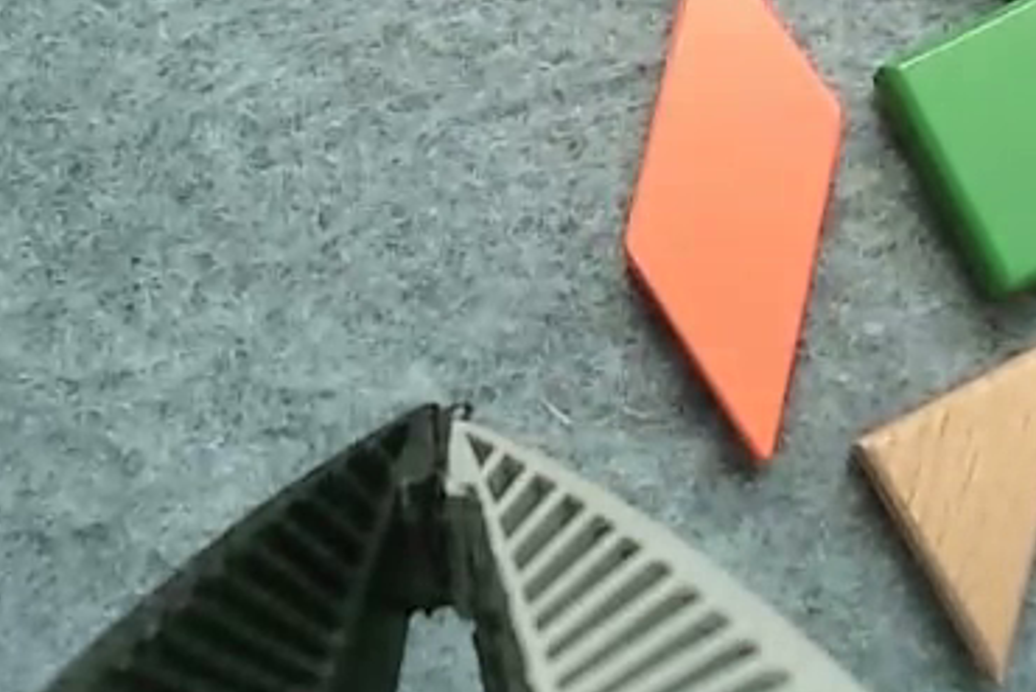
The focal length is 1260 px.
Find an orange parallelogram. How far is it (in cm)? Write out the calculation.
Position in the image: (735, 183)
Opposite edges: (640, 173), (824, 212)
Apparent size = sqrt((824 - 640)**2 + (212 - 173)**2) = 188 px
True size ~ 2.5 cm
Distance = focal length * true size / apparent size = 1260 * 2.5 / 188 = 16.8 cm
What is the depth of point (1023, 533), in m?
0.16
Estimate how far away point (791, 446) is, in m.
0.17
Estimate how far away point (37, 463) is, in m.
0.18
